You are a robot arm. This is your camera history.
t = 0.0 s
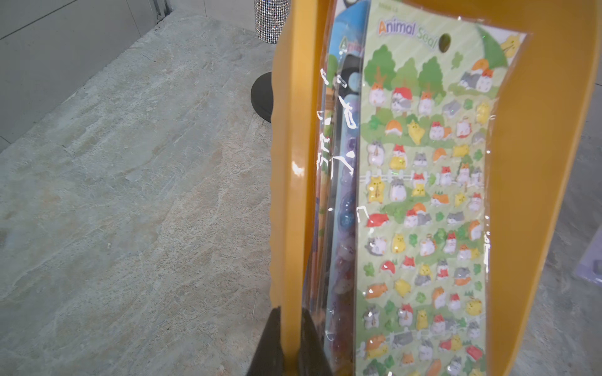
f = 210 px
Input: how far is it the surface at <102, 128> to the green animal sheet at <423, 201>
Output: approximately 361 mm
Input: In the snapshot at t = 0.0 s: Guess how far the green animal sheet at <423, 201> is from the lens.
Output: approximately 126 mm
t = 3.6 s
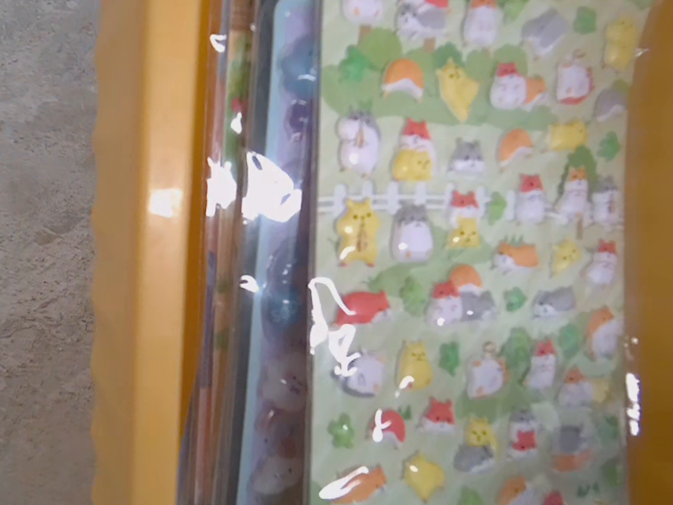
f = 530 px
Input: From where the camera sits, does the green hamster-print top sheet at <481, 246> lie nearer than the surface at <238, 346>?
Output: no
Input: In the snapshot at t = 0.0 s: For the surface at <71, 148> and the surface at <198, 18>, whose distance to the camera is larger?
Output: the surface at <198, 18>
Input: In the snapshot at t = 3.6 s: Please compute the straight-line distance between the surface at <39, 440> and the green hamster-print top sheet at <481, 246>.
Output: approximately 146 mm
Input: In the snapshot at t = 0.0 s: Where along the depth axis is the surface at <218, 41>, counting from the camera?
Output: approximately 391 mm
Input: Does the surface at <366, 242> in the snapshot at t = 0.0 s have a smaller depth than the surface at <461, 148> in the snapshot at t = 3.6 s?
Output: yes
